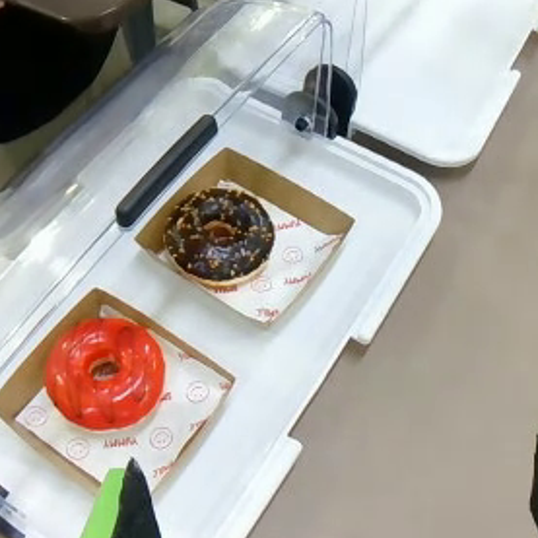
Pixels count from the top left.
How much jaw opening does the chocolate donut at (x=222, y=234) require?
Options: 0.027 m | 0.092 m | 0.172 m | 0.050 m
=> 0.092 m
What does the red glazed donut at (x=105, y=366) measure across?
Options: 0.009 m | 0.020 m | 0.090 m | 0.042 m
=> 0.090 m
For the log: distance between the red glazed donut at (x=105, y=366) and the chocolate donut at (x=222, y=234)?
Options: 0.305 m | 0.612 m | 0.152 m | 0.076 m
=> 0.152 m
